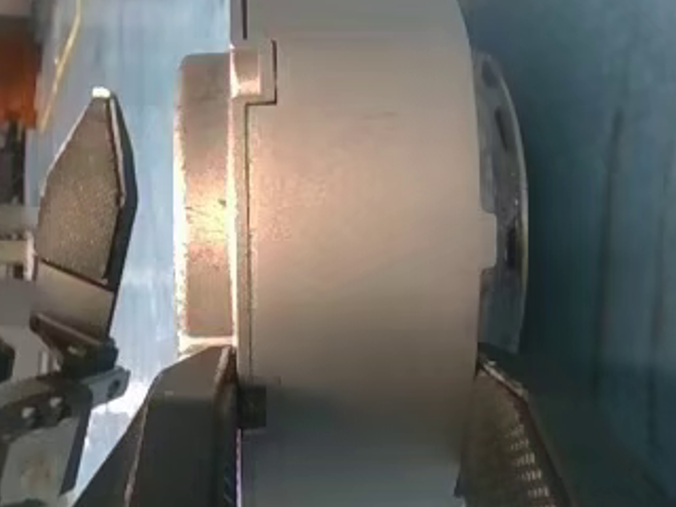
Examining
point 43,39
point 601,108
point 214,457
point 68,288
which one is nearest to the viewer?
point 214,457

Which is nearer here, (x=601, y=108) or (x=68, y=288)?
(x=601, y=108)

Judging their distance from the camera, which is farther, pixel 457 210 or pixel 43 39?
pixel 43 39

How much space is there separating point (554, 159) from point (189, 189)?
0.055m

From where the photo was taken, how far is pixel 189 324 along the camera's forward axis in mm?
96

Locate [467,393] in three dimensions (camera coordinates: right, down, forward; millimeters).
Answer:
(14, 15, 91)

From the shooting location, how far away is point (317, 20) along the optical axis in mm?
97

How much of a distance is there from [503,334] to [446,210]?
2.3 centimetres

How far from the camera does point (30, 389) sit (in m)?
0.205

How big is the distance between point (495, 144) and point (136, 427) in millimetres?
55

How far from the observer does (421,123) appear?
0.090 m

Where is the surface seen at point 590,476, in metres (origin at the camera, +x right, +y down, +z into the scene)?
(0.021, 0.019, 0.071)

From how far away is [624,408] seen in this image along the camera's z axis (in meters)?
0.108

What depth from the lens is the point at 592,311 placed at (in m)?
0.114

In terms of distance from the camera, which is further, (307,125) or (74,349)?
(74,349)

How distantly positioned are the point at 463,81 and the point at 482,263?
2.0cm

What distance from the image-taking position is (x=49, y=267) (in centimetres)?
22.6

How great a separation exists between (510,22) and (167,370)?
0.084 metres

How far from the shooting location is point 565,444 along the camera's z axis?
7.4cm

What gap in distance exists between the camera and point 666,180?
0.343 feet

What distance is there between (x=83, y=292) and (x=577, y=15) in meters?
0.151

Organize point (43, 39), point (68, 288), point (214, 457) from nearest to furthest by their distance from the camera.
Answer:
point (214, 457)
point (68, 288)
point (43, 39)

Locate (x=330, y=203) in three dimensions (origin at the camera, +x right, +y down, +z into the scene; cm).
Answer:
(-0.1, -0.5, 8.8)
